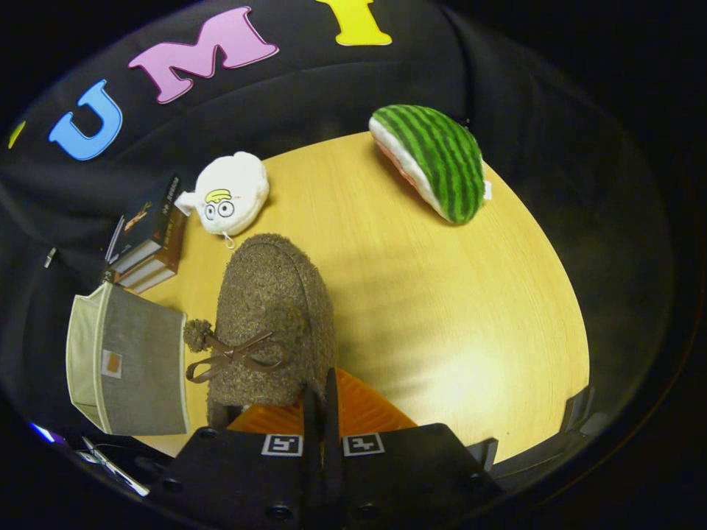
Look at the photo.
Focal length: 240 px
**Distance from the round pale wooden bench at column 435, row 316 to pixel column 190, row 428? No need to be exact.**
0.45m.

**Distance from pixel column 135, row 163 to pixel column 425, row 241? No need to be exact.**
0.89m.

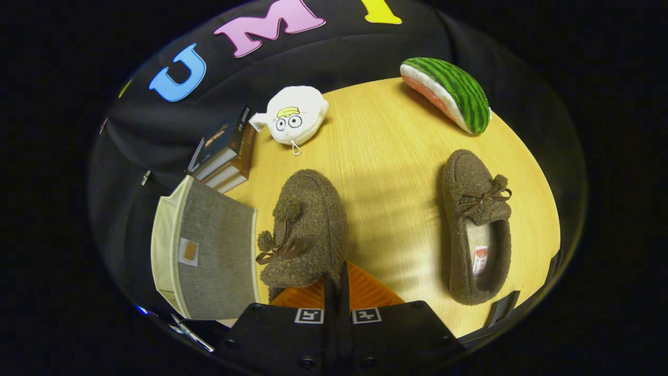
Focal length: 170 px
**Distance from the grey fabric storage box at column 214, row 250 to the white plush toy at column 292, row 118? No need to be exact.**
0.33m.

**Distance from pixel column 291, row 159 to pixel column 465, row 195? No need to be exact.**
0.36m.

